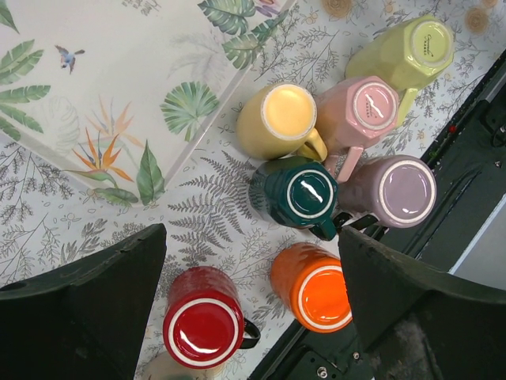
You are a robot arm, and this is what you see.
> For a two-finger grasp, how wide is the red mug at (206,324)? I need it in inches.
3.3 in
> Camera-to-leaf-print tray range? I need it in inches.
14.2 in
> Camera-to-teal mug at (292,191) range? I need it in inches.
11.5 in
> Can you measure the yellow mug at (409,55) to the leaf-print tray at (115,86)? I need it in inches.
12.9 in
